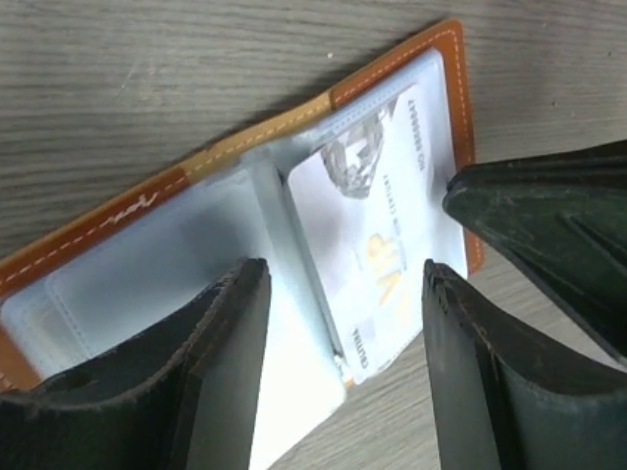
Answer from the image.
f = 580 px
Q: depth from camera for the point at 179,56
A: 131 mm
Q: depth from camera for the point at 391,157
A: 173 mm
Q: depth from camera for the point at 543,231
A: 173 mm
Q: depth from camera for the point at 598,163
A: 169 mm
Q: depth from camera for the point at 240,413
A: 113 mm
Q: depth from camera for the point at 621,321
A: 180 mm
